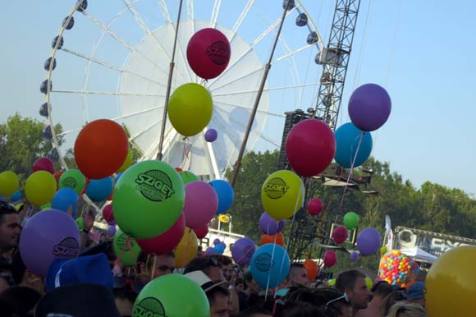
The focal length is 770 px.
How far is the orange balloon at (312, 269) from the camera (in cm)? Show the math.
Edge pixels: (307, 259), (314, 280)
Physical span: about 32.8 cm
Span in the image = sqrt((314 - 307)^2 + (280 - 259)^2) = 22 px
Depth = focal length * physical span / span in the image = 770 * 32.8 / 22 = 1148.0 cm
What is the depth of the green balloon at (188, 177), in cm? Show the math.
Edge pixels: (182, 180), (196, 175)
Physical span: about 18.3 cm
Span in the image = sqrt((196 - 182)^2 + (180 - 175)^2) = 15 px
Depth = focal length * physical span / span in the image = 770 * 18.3 / 15 = 939.4 cm
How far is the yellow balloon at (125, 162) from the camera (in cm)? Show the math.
Edge pixels: (131, 148), (117, 173)
Physical span: about 44.0 cm
Span in the image = sqrt((131 - 117)^2 + (173 - 148)^2) = 29 px
Depth = focal length * physical span / span in the image = 770 * 44.0 / 29 = 1168.3 cm
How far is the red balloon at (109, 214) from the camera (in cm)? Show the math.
Edge pixels: (108, 204), (111, 222)
Physical span: about 31.8 cm
Span in the image = sqrt((111 - 108)^2 + (222 - 204)^2) = 18 px
Depth = focal length * physical span / span in the image = 770 * 31.8 / 18 = 1360.3 cm
